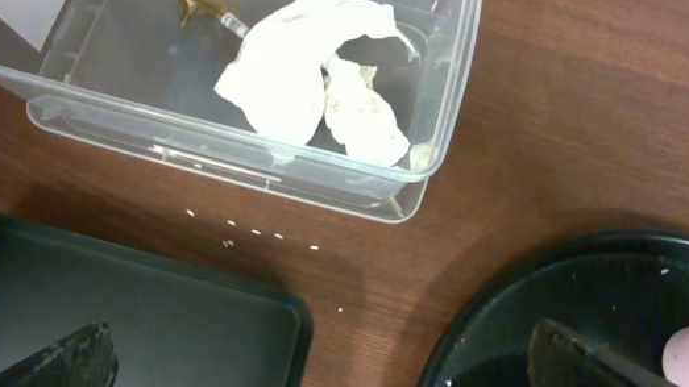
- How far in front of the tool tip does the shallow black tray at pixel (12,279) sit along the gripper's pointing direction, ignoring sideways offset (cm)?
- 18 cm
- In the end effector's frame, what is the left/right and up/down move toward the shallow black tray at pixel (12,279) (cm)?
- 23 cm to the left; 13 cm down
